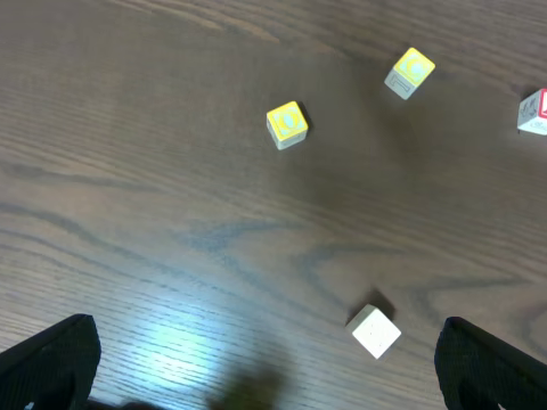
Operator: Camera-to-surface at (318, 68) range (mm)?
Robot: 379
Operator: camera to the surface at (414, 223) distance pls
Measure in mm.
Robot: 356
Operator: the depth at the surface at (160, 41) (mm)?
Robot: 381
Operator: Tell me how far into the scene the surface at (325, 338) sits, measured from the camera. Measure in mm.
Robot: 338
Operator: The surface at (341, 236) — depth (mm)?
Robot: 353
